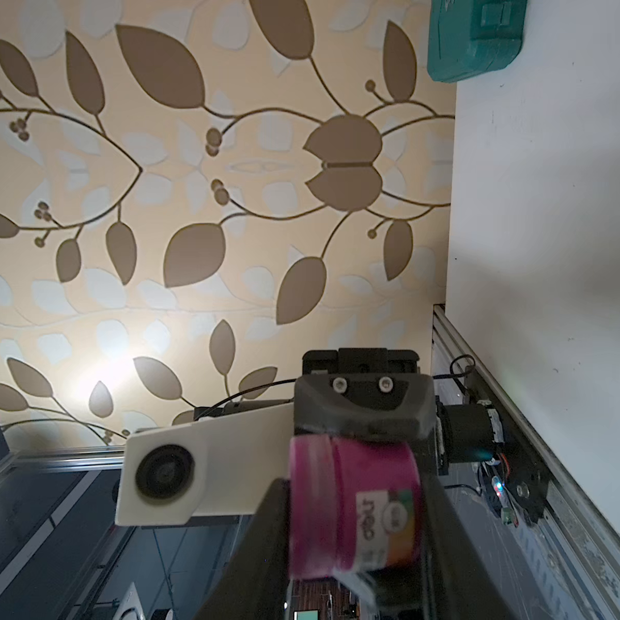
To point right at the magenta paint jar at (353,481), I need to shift 1 millimetre right and 12 millimetres up.
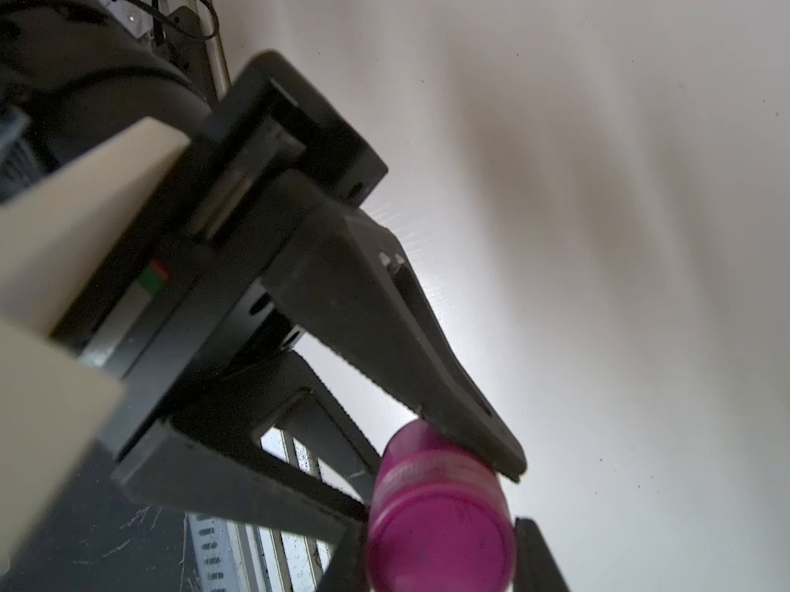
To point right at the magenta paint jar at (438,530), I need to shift 1 millimetre right and 13 millimetres up.
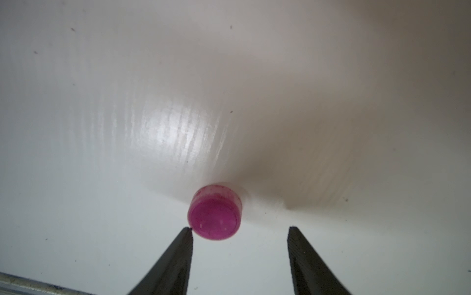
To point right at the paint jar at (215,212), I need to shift 13 millimetres left and 12 millimetres up.
